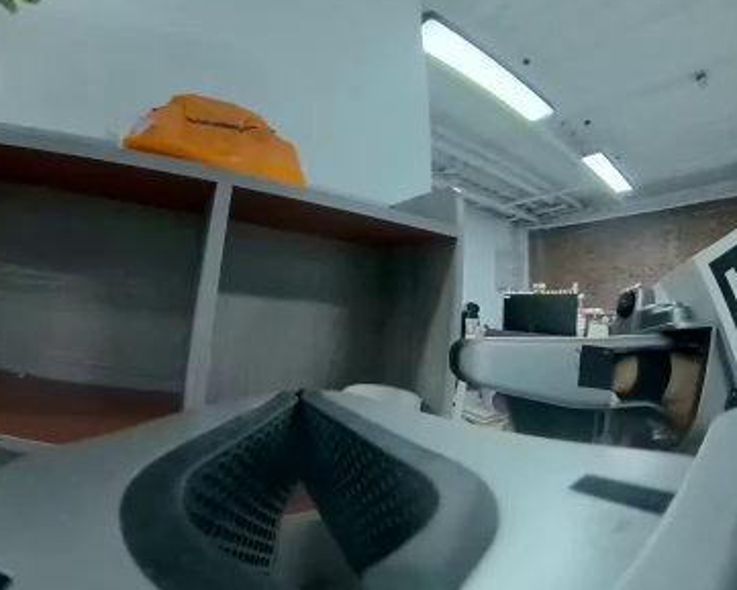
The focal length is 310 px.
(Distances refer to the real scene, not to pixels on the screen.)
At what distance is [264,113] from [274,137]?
0.13m

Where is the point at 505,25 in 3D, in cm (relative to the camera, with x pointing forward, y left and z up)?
(155.3, -101.2, 170.2)

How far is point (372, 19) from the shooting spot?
439 millimetres

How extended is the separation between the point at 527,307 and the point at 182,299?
8.879ft

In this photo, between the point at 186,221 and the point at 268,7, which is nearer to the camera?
the point at 186,221

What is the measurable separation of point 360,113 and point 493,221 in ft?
17.47

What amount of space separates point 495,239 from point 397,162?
207.17 inches

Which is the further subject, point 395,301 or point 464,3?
point 464,3

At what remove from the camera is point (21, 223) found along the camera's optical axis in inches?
7.42

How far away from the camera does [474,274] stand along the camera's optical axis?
4.95m

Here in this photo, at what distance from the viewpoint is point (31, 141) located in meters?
0.12

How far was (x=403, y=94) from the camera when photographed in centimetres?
47.6

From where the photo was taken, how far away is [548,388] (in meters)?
0.14

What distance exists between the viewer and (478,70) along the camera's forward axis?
4.840 feet

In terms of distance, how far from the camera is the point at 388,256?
0.44 metres

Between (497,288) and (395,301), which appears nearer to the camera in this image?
(395,301)

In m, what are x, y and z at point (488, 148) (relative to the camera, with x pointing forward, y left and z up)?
(3.211, -1.414, 1.587)
